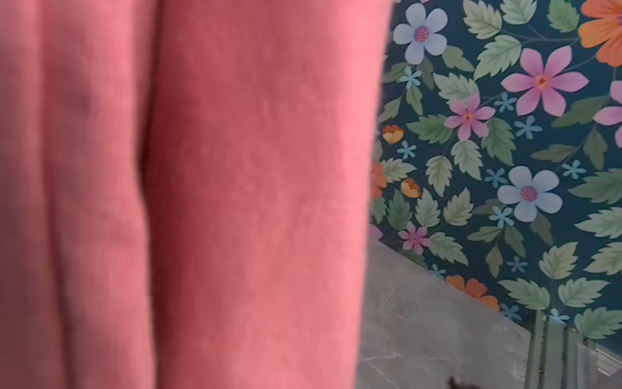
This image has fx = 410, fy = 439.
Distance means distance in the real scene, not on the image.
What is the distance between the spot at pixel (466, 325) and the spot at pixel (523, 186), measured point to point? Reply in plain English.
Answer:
The actual distance between the spot at pixel (466, 325) and the spot at pixel (523, 186) is close to 227 mm.
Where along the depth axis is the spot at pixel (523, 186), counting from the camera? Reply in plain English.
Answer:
Looking through the camera, the spot at pixel (523, 186) is about 687 mm away.
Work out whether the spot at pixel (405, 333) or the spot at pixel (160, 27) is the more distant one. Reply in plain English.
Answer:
Seen from the camera, of the spot at pixel (405, 333) and the spot at pixel (160, 27) the further one is the spot at pixel (405, 333).
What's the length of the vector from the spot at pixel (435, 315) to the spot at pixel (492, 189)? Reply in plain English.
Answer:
The direct distance between the spot at pixel (435, 315) and the spot at pixel (492, 189) works out to 220 mm.
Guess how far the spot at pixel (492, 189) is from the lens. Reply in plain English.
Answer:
The camera's distance to the spot at pixel (492, 189) comes out to 711 mm.
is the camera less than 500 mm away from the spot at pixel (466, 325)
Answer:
No.
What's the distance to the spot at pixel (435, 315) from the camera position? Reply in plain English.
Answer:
The camera sees the spot at pixel (435, 315) at a depth of 667 mm.
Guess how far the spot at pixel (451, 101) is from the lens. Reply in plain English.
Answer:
The range from the camera to the spot at pixel (451, 101) is 693 mm.
